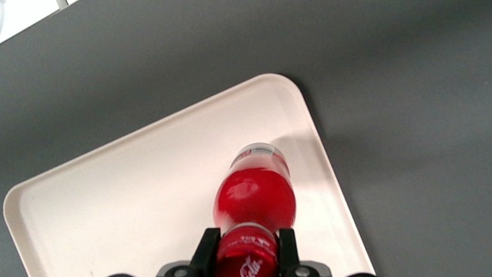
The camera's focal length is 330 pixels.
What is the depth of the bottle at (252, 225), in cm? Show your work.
Physical size ≈ 3.9 cm
Endpoints: (217, 225), (291, 225)
Apparent size = 291 - 217 = 74 px
Depth = focal length * physical size / apparent size = 330 * 3.9 / 74 = 17.4 cm
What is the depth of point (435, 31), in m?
0.318
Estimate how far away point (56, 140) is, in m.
0.376
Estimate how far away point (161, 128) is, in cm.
35.8
